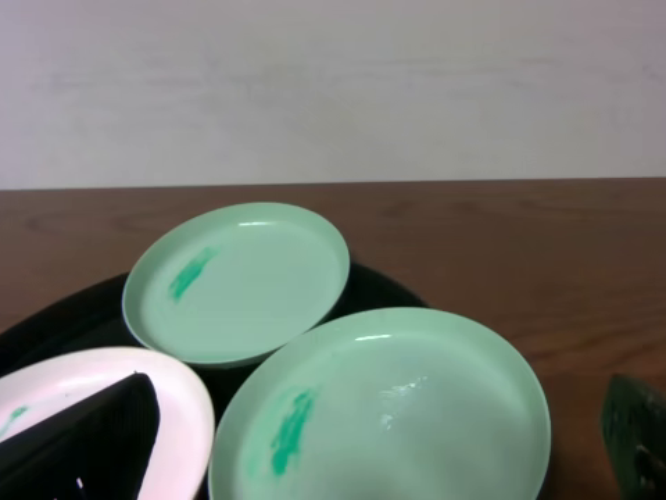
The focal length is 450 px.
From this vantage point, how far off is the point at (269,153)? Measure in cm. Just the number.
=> 59
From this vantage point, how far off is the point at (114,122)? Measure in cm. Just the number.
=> 59
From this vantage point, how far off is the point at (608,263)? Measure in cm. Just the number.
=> 40
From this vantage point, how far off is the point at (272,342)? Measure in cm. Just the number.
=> 33
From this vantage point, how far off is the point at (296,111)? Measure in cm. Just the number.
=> 55
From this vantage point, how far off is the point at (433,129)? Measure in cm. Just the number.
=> 54
